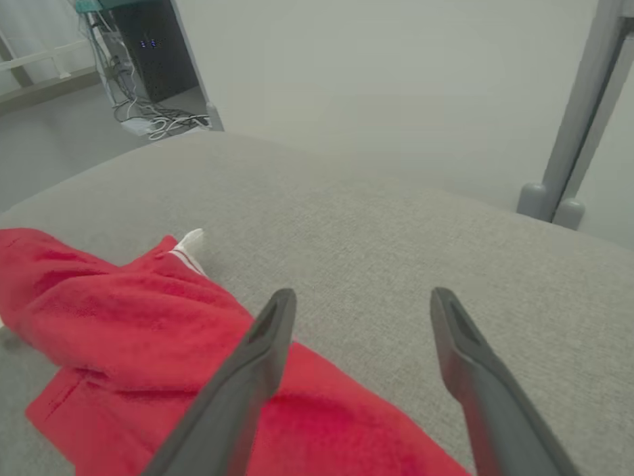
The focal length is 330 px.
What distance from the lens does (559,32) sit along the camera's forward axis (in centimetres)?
43.0

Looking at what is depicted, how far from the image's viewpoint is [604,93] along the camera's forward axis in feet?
1.411

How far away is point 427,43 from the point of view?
1.856ft

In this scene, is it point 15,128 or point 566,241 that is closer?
point 566,241

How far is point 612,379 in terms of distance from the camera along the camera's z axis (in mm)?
159

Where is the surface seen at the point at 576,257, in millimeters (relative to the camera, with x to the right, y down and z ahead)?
(208, 15, 243)

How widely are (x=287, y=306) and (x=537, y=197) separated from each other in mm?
611

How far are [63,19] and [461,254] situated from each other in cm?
330.0

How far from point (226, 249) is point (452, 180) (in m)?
0.525

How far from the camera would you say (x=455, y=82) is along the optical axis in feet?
1.856

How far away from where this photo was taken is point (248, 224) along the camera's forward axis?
32.5 cm

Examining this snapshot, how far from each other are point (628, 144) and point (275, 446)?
57.7cm

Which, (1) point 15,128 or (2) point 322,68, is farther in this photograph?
(1) point 15,128

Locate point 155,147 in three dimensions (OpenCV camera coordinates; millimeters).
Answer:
(-246, -138, 557)

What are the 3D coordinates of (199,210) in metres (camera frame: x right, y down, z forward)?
(-0.119, -0.027, 0.361)

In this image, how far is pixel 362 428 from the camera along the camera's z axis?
5.42 inches

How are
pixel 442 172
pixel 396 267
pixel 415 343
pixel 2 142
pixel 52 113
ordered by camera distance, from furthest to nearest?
pixel 52 113
pixel 2 142
pixel 442 172
pixel 396 267
pixel 415 343

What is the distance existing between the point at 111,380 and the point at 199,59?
1073 millimetres

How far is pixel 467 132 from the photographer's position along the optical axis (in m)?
0.594

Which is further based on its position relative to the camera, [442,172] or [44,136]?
[44,136]

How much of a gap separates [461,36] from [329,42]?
279mm

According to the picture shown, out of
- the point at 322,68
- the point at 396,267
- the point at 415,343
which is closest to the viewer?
the point at 415,343

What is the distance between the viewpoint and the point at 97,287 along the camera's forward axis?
0.178 metres
